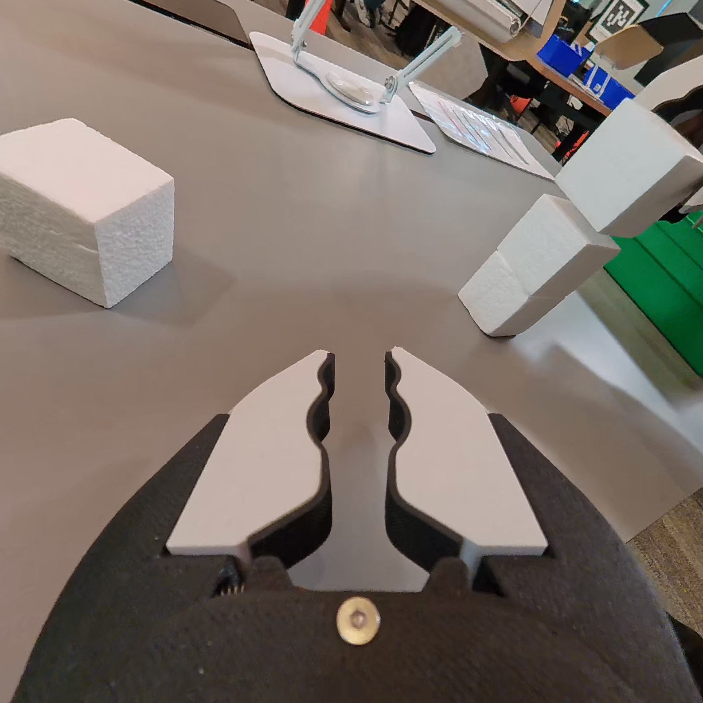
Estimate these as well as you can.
| farther from viewpoint pixel (261, 443) vs the grey table near (307, 251) | The grey table near (307, 251) |
| z offset the flat sheet near (478, 136) from the loose foam block near (72, 210) | 505 mm |
| sensor-to-pixel (30, 103) distance | 239 mm |
| range to pixel (381, 65) | 649 mm |
